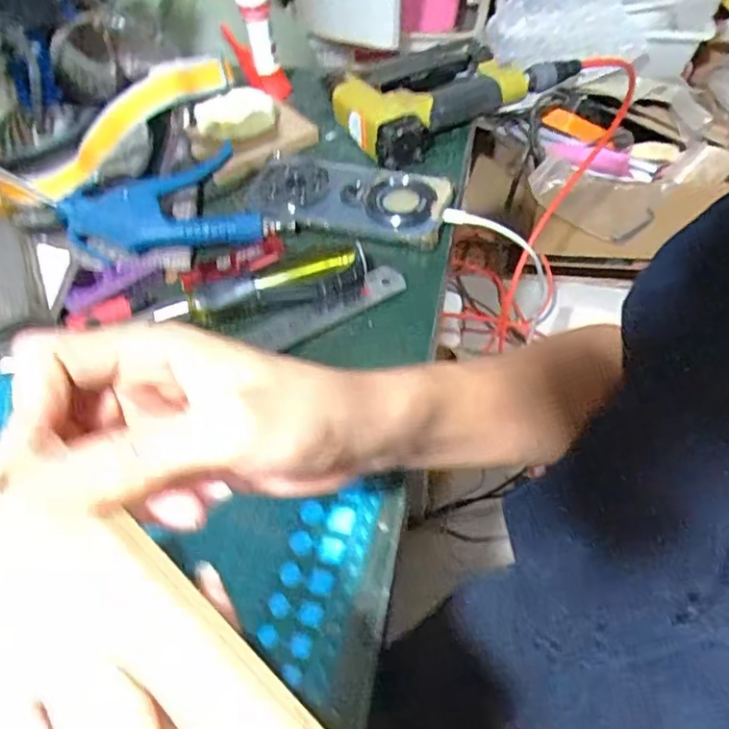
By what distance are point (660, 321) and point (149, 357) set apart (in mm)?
246

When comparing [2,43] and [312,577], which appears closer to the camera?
[312,577]

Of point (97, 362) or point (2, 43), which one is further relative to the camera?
point (2, 43)

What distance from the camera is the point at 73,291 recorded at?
1.413 ft

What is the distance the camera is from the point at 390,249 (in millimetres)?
469

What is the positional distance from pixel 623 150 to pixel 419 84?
0.66 meters

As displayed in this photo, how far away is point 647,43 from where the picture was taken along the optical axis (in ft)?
3.80

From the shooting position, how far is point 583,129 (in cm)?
114.7

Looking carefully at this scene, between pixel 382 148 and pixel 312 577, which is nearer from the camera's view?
pixel 312 577

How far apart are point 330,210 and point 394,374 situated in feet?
0.87

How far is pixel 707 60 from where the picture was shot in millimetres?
1191

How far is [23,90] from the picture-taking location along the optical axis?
1.717ft

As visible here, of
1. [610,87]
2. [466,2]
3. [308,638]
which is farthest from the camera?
[466,2]

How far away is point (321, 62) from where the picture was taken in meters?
1.28

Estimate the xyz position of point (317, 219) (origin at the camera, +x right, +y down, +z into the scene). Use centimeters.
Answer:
(-3.7, -11.5, 48.4)

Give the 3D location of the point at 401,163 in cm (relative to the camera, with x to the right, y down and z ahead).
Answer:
(3.3, -18.0, 54.0)

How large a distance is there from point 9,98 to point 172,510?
46.9 centimetres

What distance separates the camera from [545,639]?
1.222 feet

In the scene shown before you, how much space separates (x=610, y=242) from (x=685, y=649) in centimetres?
111.6

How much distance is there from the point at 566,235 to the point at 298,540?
1015 millimetres

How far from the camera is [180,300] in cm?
42.6

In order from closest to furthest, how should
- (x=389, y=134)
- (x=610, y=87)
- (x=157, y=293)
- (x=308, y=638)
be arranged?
(x=308, y=638) → (x=157, y=293) → (x=389, y=134) → (x=610, y=87)

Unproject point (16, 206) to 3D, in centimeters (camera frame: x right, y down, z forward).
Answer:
(-26.8, -12.2, 47.4)
